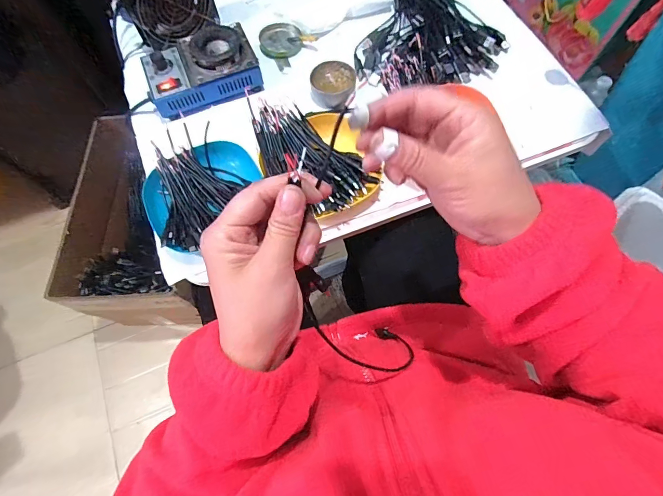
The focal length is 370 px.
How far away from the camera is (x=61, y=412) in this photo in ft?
3.067

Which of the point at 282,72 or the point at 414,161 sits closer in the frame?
the point at 414,161

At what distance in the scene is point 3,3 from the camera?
2.083 feet

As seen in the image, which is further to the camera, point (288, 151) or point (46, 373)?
point (46, 373)

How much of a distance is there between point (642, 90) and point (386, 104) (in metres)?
0.701

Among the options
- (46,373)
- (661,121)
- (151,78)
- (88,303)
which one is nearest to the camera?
(151,78)

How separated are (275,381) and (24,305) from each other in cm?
109.7

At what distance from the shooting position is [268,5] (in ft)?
1.988

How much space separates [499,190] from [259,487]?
26.1cm

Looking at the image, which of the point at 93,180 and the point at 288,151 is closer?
the point at 288,151

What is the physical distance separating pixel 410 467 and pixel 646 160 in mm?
807

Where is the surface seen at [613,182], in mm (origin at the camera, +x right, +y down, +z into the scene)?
(609, -141, 804)

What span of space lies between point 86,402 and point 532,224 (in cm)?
114.9

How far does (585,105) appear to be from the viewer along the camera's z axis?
1.679 feet

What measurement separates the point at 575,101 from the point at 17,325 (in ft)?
4.358

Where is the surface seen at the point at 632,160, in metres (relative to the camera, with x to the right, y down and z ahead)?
(0.602, -0.175, 0.745)

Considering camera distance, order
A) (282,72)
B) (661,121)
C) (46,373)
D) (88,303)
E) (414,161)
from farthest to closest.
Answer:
(46,373) → (88,303) → (661,121) → (282,72) → (414,161)

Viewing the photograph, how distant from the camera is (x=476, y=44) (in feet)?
1.735

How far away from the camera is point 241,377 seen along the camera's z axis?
0.770ft

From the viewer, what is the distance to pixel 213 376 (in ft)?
0.777

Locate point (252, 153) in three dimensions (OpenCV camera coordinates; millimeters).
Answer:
(-98, -117, 463)

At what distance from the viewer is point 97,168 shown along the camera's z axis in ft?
2.780

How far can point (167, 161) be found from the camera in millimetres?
458
